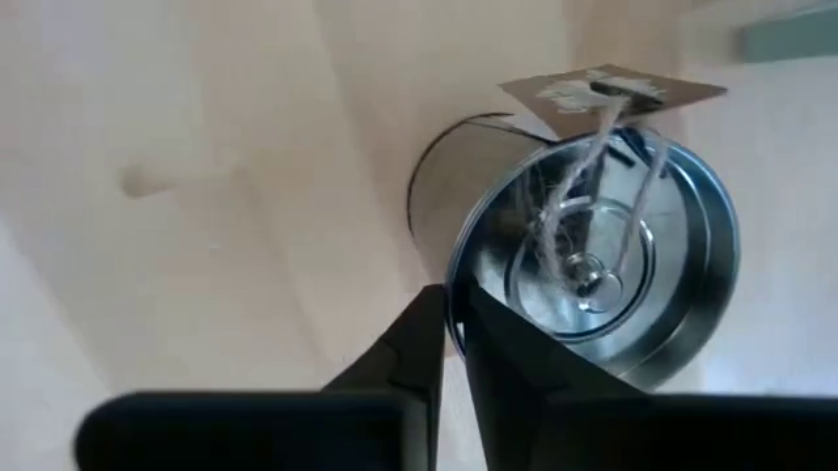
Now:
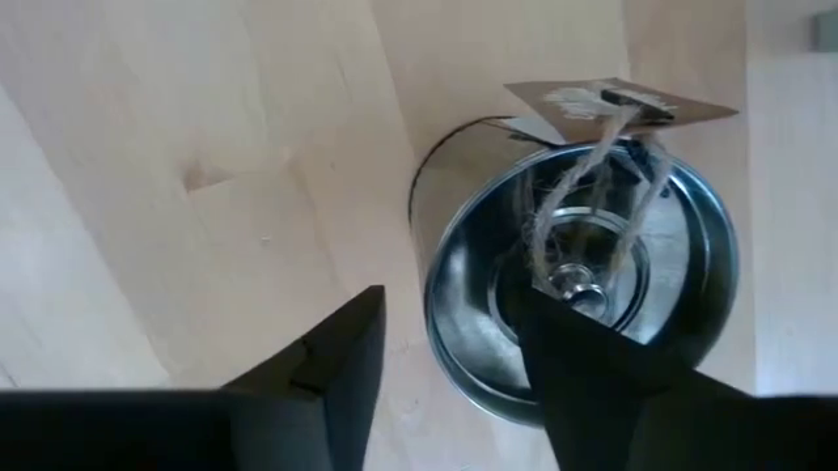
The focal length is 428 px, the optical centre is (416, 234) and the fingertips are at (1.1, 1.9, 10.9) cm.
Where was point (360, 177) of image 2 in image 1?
[312, 182]
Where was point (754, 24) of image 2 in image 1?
[688, 33]
